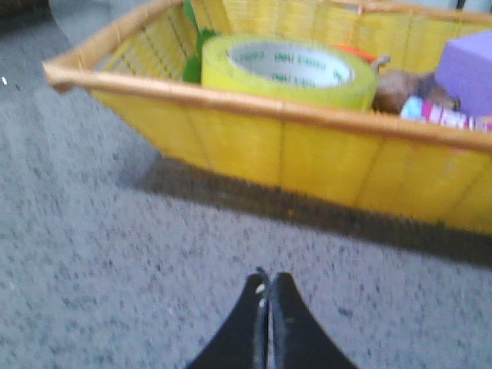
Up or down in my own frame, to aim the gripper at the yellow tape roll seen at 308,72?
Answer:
You'd move up.
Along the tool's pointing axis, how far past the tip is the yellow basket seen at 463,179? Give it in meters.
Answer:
The yellow basket seen at 463,179: 0.072 m.
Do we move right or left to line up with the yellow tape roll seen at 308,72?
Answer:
Right for the yellow tape roll seen at 308,72.
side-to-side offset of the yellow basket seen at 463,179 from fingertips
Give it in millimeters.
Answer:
Around 86 mm right.
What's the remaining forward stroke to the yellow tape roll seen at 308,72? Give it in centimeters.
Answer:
Close to 21.1 cm.
